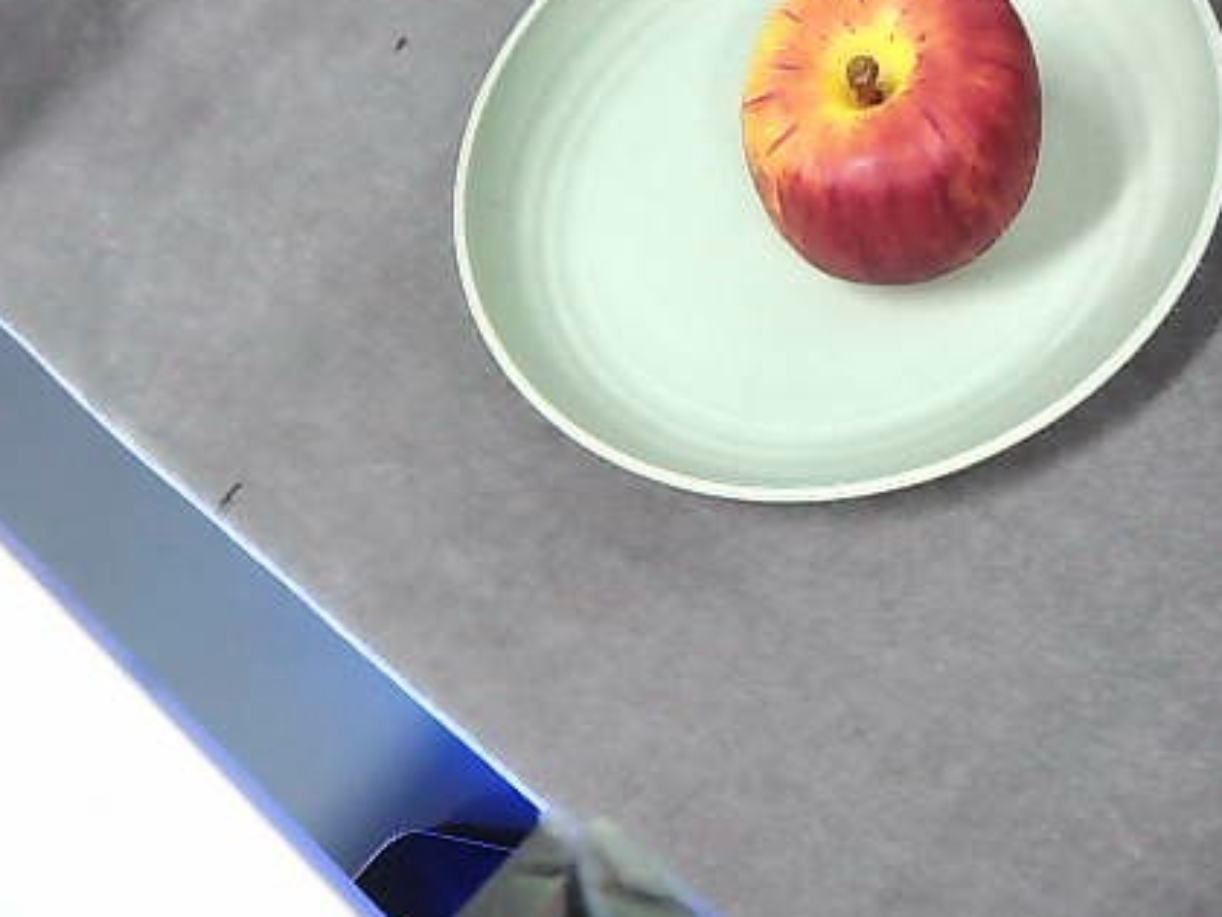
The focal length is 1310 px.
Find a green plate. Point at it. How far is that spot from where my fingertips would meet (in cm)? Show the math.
Where the fingertips would meet: pixel (574, 857), depth ≈ 13.4 cm
Green plate: pixel (641, 292), depth ≈ 36.8 cm
Forward = object depth - fingertip depth = 36.8 - 13.4 = 23.4 cm
Right of the fingertips ≈ 1.8 cm
Down from the fingertips ≈ -11.3 cm
Total distance = √(forward² + right² + down²) = √(23.4² + 1.8² + (-11.3)²) = 26.0 cm
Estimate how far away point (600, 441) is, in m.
0.342
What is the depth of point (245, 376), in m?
0.400
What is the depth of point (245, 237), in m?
0.417
